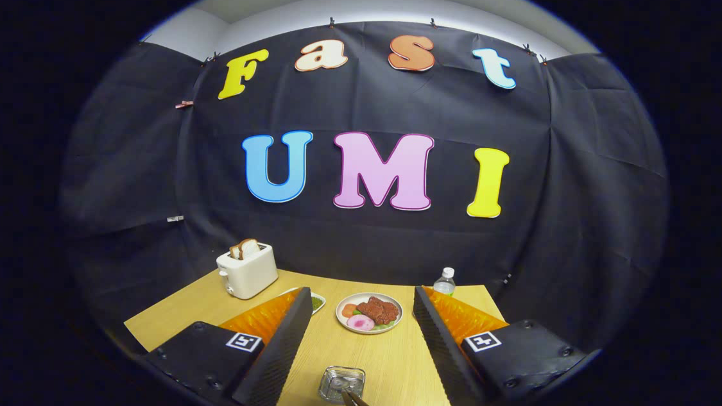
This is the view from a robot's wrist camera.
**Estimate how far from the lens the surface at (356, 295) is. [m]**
About 0.633 m from the camera.

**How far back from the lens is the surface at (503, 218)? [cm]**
Its depth is about 69.4 cm.

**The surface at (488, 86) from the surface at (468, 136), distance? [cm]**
I'd say 29.0 cm.

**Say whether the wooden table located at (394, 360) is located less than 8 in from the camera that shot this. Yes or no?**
no

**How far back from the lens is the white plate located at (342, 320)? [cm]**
Close to 51.4 cm.

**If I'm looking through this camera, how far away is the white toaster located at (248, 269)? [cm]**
Looks like 60.1 cm.

